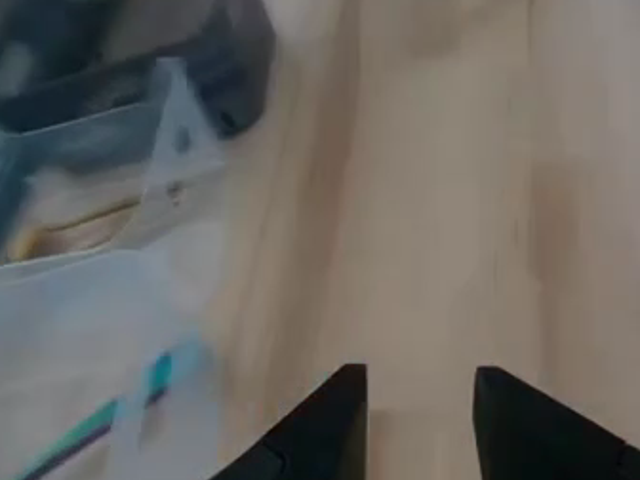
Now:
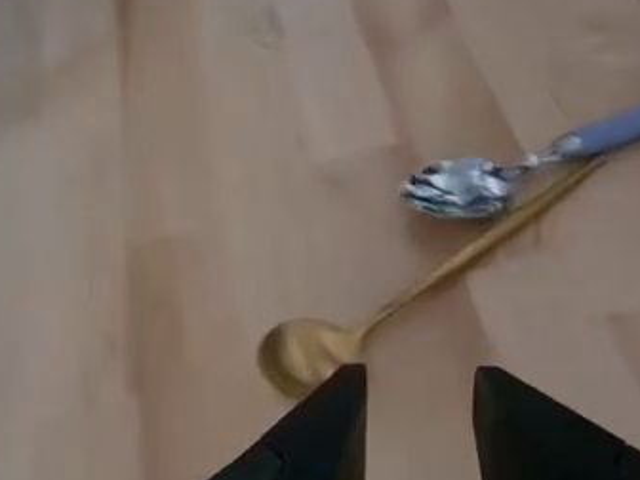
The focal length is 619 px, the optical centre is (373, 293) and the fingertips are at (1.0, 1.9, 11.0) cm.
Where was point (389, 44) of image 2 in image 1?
out of view
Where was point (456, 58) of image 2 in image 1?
out of view
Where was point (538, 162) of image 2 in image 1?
out of view
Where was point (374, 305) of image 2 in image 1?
out of view
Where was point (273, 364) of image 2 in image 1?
out of view
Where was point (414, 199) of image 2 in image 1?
out of view
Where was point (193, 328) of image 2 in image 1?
[591, 235]
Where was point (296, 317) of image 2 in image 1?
out of view
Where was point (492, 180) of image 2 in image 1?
out of view
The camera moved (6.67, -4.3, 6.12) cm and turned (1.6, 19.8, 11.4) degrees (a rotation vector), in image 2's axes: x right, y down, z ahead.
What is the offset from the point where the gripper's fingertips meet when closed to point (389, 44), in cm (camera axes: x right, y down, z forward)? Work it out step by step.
Same point in image 1: out of view, so can't triangulate
Depth ≈ 32.9 cm
Right of the camera = (x − centre x) × depth ÷ focal length = (389 − 373) × 32.9 ÷ 619 = 0.9 cm
Down from the camera = (y − centre y) × depth ÷ focal length = (44 − 293) × 32.9 ÷ 619 = -13.2 cm
From the fingertips = (right, down, depth) − fingertips = (0.9, -13.2, 32.9) − (1.0, 1.9, 11.0) = (-0.1, -15.1, 21.9) cm
Between the fingers? no
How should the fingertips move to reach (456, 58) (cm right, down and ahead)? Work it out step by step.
Same point in image 1: out of view, so can't triangulate
Depth ≈ 31.9 cm
Right of the camera = (x − centre x) × depth ÷ focal length = (456 − 373) × 31.9 ÷ 619 = 4.3 cm
Down from the camera = (y − centre y) × depth ÷ focal length = (58 − 293) × 31.9 ÷ 619 = -12.1 cm
From the fingertips = (right, down, depth) − fingertips = (4.3, -12.1, 31.9) − (1.0, 1.9, 11.0) = (3.3, -14.0, 20.9) cm
Between the fingers? no
